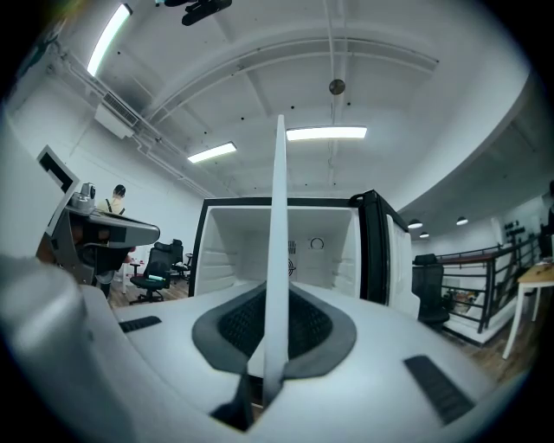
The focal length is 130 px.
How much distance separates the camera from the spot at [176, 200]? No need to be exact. 298 centimeters.
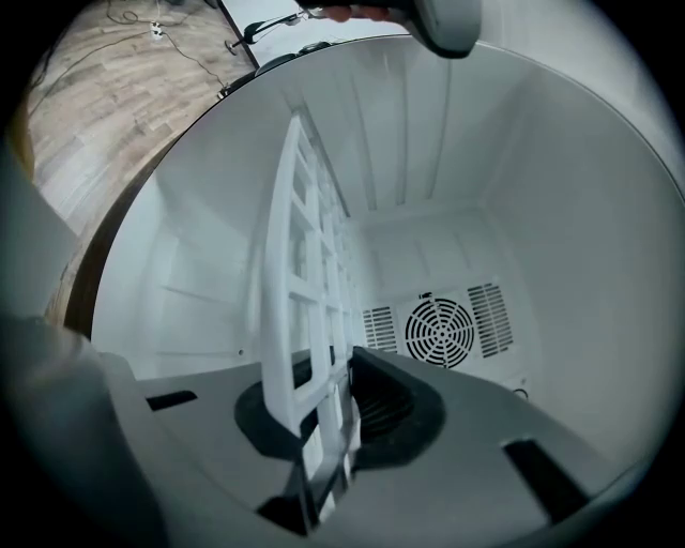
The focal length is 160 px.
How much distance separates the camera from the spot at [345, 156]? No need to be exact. 14 centimeters.
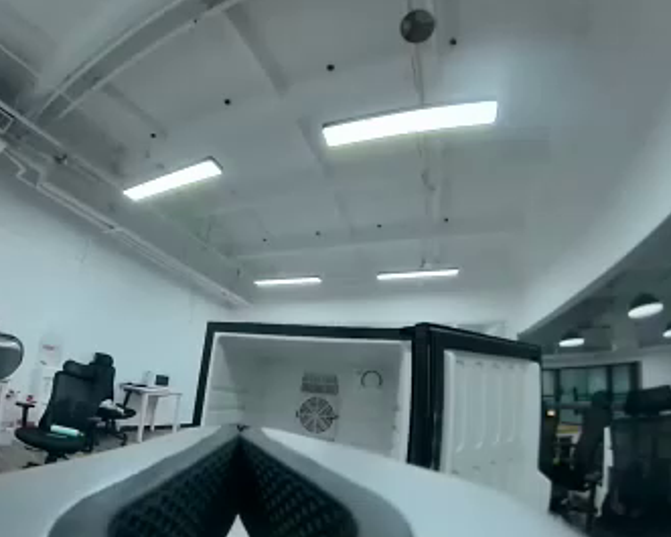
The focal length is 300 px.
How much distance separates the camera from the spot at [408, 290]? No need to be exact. 544 centimeters.
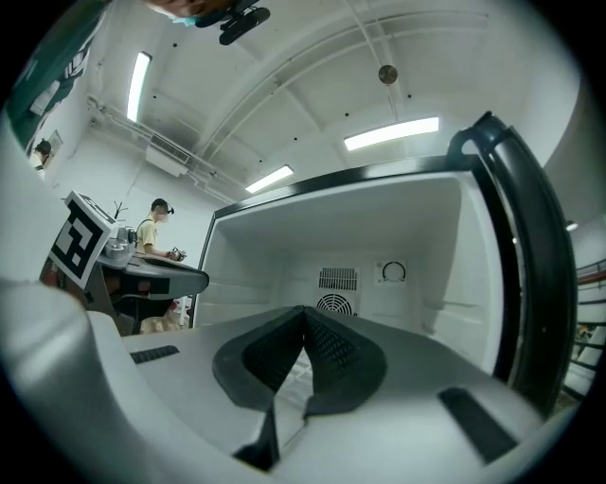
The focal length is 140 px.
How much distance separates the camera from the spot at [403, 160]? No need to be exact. 11 centimeters.
